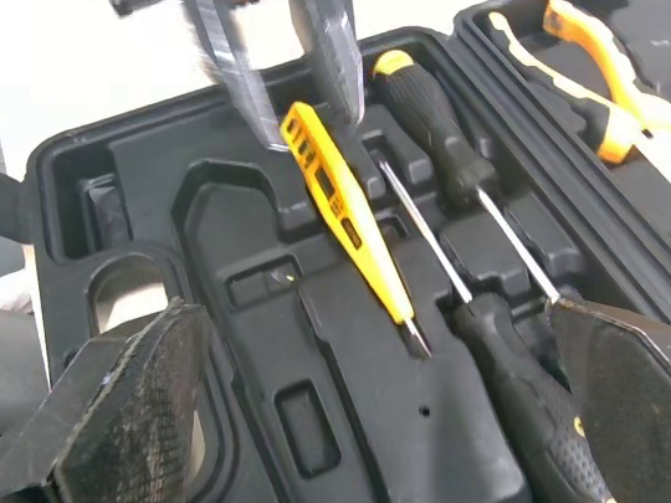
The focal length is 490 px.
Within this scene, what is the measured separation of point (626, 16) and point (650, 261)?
13.9 centimetres

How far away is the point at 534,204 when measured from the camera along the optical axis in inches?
7.23

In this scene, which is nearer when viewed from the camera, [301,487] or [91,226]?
[301,487]

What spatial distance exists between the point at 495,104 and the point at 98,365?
185 mm

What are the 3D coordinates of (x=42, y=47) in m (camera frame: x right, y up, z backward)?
(-0.172, 0.120, -0.290)

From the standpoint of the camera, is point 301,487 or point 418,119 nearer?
point 301,487

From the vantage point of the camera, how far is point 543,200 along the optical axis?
0.182 meters

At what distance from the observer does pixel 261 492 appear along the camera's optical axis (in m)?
0.141

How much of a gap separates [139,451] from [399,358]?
106 millimetres

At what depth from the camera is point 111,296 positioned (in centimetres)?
18.1

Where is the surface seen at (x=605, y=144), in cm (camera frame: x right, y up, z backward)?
(11.0, 4.4, -19.4)

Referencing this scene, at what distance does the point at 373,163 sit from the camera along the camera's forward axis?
0.663 feet

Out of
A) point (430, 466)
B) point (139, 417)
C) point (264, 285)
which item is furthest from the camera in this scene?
point (264, 285)

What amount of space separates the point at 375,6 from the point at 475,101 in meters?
0.119

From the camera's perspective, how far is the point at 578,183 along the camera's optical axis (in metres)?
0.181

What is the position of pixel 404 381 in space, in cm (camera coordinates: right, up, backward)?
(2.2, -4.2, -15.5)

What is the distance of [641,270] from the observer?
0.160m

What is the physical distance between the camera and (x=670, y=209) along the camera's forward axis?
6.93 inches

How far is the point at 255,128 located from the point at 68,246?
9.2cm

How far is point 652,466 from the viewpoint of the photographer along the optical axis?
0.219ft

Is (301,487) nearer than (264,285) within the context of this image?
Yes

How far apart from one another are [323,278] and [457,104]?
10.2cm

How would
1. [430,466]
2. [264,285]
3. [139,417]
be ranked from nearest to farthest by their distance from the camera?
1. [139,417]
2. [430,466]
3. [264,285]
